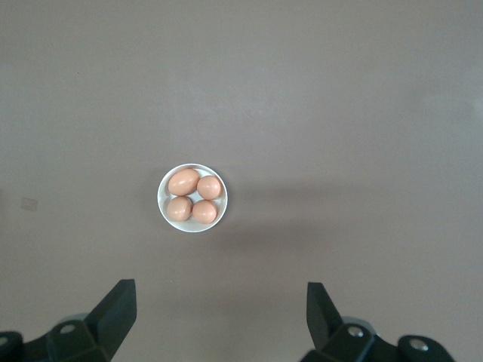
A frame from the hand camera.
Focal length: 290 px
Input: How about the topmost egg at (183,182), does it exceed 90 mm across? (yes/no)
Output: No.
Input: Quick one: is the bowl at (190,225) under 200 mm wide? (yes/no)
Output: Yes.
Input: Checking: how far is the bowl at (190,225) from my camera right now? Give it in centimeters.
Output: 51.5 cm.
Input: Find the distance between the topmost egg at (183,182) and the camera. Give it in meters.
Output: 0.504 m.
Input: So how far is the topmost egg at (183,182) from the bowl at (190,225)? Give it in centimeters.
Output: 7.7 cm.
